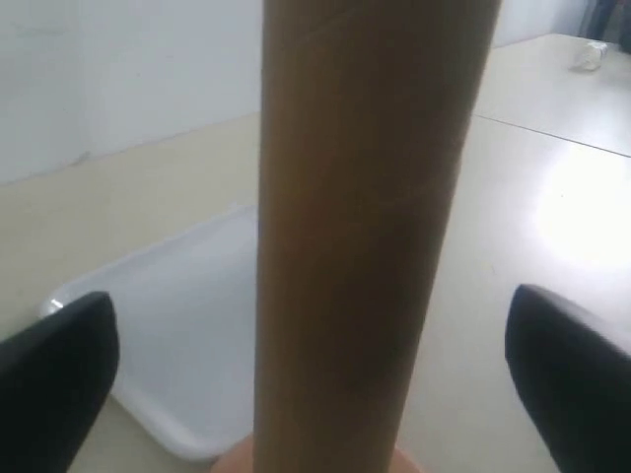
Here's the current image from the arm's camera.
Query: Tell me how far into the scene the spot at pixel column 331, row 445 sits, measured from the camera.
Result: 15.0 cm.
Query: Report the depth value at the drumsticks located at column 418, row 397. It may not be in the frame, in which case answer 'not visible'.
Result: not visible
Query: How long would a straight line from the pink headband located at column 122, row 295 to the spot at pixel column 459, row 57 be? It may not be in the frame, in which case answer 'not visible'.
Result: not visible
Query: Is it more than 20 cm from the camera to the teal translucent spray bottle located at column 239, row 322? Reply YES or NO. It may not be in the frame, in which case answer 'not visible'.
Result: not visible
